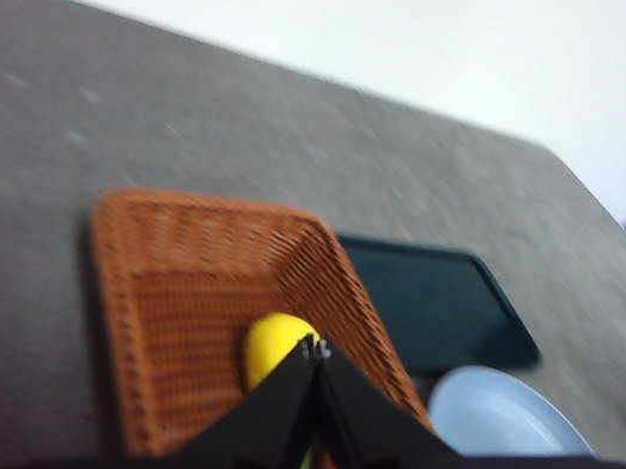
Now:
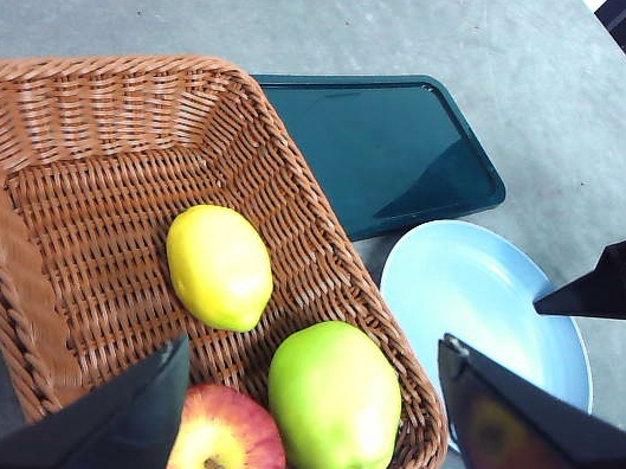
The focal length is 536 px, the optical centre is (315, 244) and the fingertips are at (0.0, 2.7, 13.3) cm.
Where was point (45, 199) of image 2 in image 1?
[155, 297]
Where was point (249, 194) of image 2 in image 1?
[315, 318]
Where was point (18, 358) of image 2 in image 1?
[131, 401]
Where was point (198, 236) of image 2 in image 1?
[278, 335]
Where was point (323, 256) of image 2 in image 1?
[377, 375]
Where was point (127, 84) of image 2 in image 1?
[233, 219]
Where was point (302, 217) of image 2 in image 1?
[361, 340]
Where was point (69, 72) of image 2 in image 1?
[195, 204]
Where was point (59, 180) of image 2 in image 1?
[168, 285]
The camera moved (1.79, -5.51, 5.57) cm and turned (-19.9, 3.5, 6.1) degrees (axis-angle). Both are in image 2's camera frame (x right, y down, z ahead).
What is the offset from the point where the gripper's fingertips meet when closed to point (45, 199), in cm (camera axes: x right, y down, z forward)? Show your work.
In image 1: (155, 297)
Lens distortion: small
With the camera's turn undone = (155, 297) rotated by (19.9, -3.5, -6.1) degrees = (111, 127)
Parallax in y = 127 - 199 = -72 px
Pixels from centre = 127 - 244 = -117 px
Depth = (focal length × move down - pixels from centre × move ahead) / parallax = (536 × (-5.51) - (-117) × 5.57) / (-72) = (-2953.36 - (-651.69)) / (-72) = -2301.67 / (-72) = 32.0 cm
Right of the camera ≈ -15.9 cm
Down from the camera ≈ -2.7 cm
Offset = (right, down, depth) - fingertips = (-15.9, -2.7, 32.0) - (0.0, 2.7, 13.3) = (-15.9, -5.4, 18.7) cm
Would the fingertips close on that exact spot? no
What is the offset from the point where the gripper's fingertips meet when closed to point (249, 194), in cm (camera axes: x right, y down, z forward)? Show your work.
In image 1: (315, 318)
Lens distortion: small
With the camera's turn undone = (315, 318) rotated by (19.9, -3.5, -6.1) degrees = (280, 131)
Parallax in y = 131 - 194 = -63 px
Pixels from centre = 131 - 244 = -113 px
Depth = (focal length × move down - pixels from centre × move ahead) / parallax = (536 × (-5.51) - (-113) × 5.57) / (-63) = (-2953.36 - (-629.41)) / (-63) = -2323.95 / (-63) = 36.9 cm
Right of the camera = (x - centre x) × depth / focal length = (249 - 315) × 36.9 / 536 = -4.5 cm
Down from the camera = (y - centre y) × depth / focal length = (194 - 244) × 36.9 / 536 = -3.4 cm
Offset = (right, down, depth) - fingertips = (-4.5, -3.4, 36.9) - (0.0, 2.7, 13.3) = (-4.5, -6.1, 23.6) cm
Would the fingertips close on that exact spot? no
